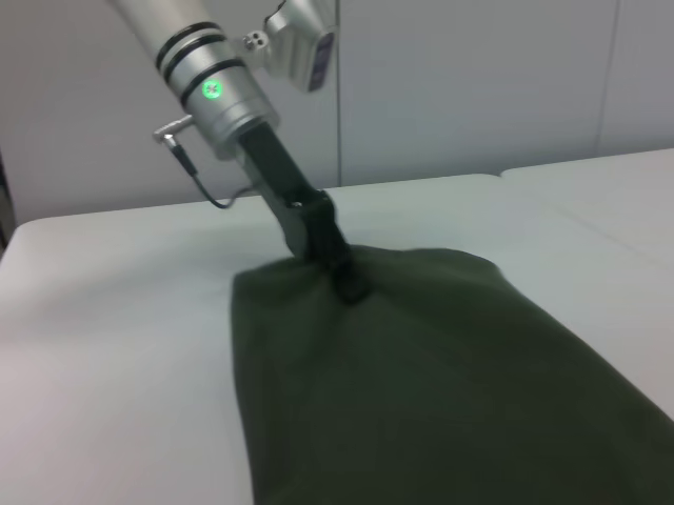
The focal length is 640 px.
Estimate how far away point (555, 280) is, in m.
0.570
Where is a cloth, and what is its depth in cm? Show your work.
Location: (438, 391)
Opposite edges: (236, 376), (621, 376)
Apparent size = 621 - 236 = 385 px
Actual size: about 25.5 cm
Depth = focal length * actual size / apparent size = 640 * 25.5 / 385 = 42.4 cm
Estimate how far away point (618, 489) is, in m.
0.333
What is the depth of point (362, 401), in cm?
40.4
